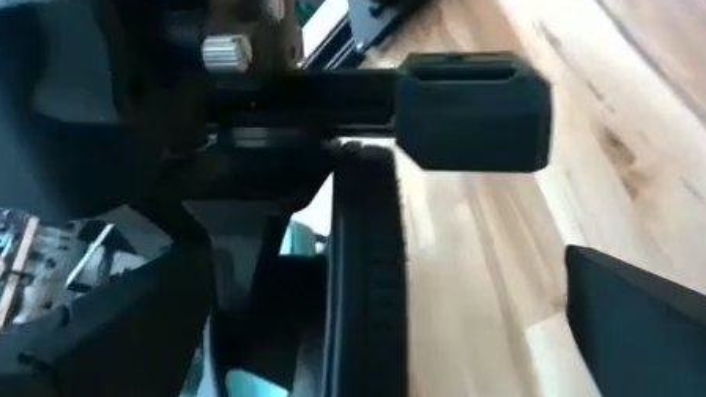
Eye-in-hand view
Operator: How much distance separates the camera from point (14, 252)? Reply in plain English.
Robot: From the lens, point (14, 252) is about 324.8 centimeters away.
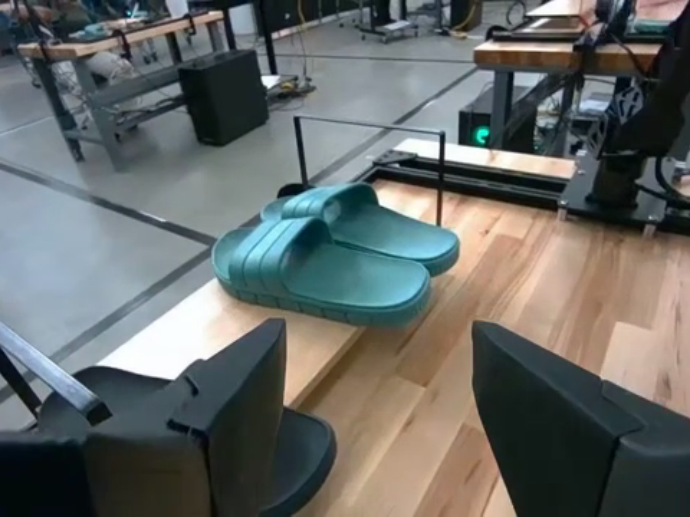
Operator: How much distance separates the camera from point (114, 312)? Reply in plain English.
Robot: From the lens, point (114, 312) is about 207.8 centimeters away.
